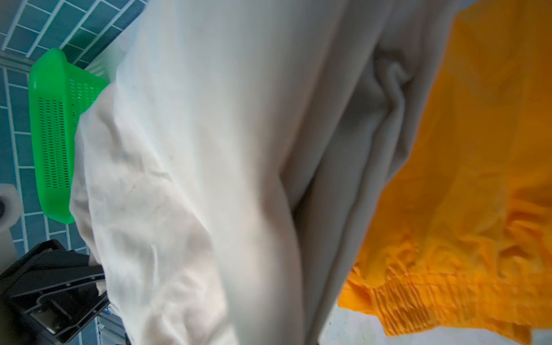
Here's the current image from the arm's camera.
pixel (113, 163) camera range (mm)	166
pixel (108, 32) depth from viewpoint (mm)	492
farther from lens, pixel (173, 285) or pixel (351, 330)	pixel (351, 330)
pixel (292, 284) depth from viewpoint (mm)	80
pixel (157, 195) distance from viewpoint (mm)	147
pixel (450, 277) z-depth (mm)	163
